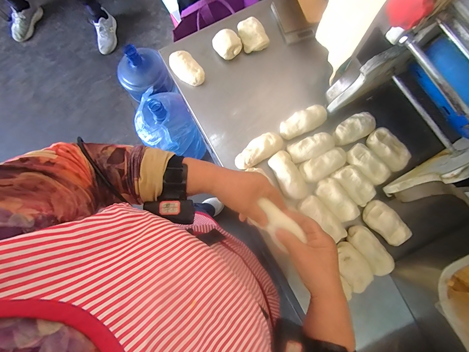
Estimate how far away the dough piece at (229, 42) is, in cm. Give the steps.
Edges: (217, 32), (237, 55)
Real span ≈ 7.5 cm
Apparent span = √((237 - 217)² + (55 - 32)²) = 30 px
Focal length ≈ 230 px
Depth = focal length · real span / apparent span = 230 · 7.5 / 30 = 57.5 cm
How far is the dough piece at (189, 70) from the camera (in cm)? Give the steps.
Edges: (172, 52), (200, 85)
Real span ≈ 10.5 cm
Apparent span = √((200 - 172)² + (85 - 52)²) = 43 px
Depth = focal length · real span / apparent span = 230 · 10.5 / 43 = 56.2 cm
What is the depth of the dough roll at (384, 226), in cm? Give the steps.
Edges: (366, 205), (407, 240)
Real span ≈ 11.4 cm
Apparent span = √((407 - 366)² + (240 - 205)²) = 54 px
Depth = focal length · real span / apparent span = 230 · 11.4 / 54 = 48.6 cm
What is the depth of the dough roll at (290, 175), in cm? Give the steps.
Edges: (274, 154), (301, 199)
Real span ≈ 11.6 cm
Apparent span = √((301 - 274)² + (199 - 154)²) = 52 px
Depth = focal length · real span / apparent span = 230 · 11.6 / 52 = 51.3 cm
